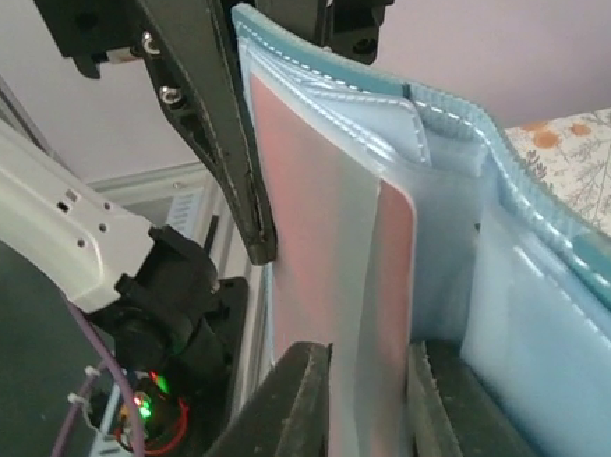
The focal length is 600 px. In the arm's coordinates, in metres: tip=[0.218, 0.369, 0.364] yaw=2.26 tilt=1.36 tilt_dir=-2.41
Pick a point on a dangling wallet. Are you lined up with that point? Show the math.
Dangling wallet: pixel (437, 251)
Going straight down, the gripper lands at: (375, 372)
Offset right in the image ≈ 0.013 m
Offset up in the image ≈ 0.001 m
Image right, in the arm's axes = (cos(yaw), sin(yaw)) = (cos(2.26), sin(2.26)) = (-0.636, 0.772)
Image up, in the arm's axes = (-sin(yaw), cos(yaw)) = (-0.772, -0.636)
Move = offset right × image right + offset up × image up = 0.013 × (-0.636, 0.772) + 0.001 × (-0.772, -0.636) = (-0.009, 0.009) m
Goal = tip + move = (0.218, 0.369) + (-0.009, 0.009) = (0.209, 0.378) m
Distance to move = √((-0.009)² + 0.009²) = 0.013 m
Lined up (within 0.02 m)? 0.013 < 0.02, so yes
